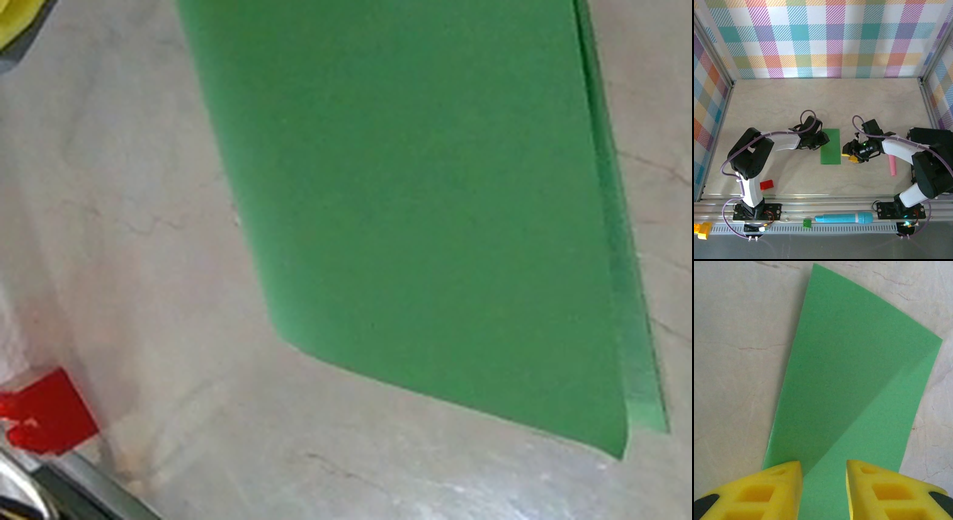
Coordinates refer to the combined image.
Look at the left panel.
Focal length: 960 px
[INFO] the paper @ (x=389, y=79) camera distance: 148 millimeters
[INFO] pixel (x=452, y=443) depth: 187 millimeters
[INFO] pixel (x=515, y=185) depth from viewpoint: 136 millimeters
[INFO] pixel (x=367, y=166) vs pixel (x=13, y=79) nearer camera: pixel (x=367, y=166)
